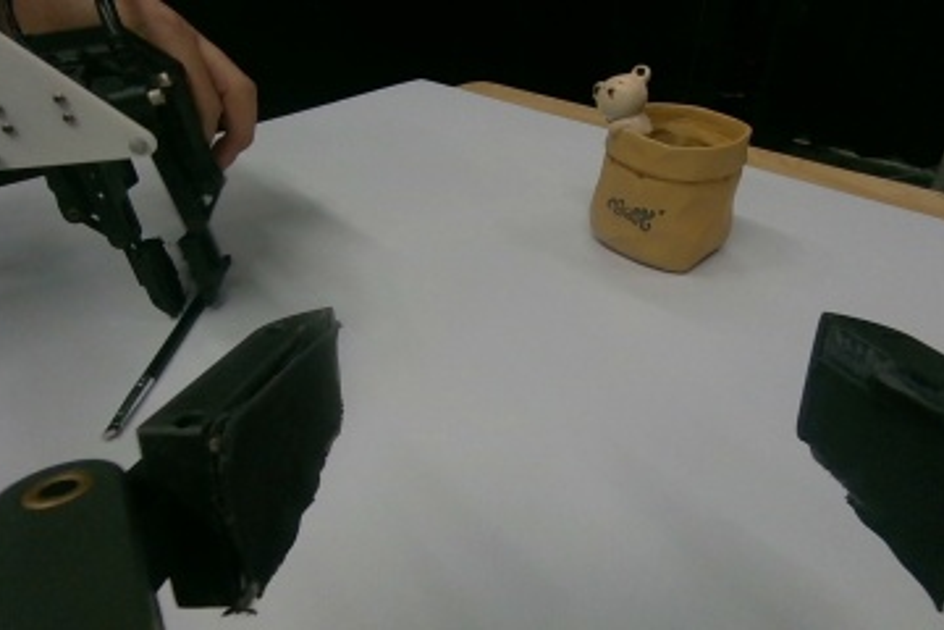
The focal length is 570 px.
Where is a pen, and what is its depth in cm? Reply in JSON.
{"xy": [156, 368], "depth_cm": 27.7}
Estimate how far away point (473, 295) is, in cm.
32.4
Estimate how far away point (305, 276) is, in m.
0.345
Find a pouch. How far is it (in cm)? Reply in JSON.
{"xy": [667, 185], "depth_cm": 30.5}
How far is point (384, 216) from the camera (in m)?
0.405
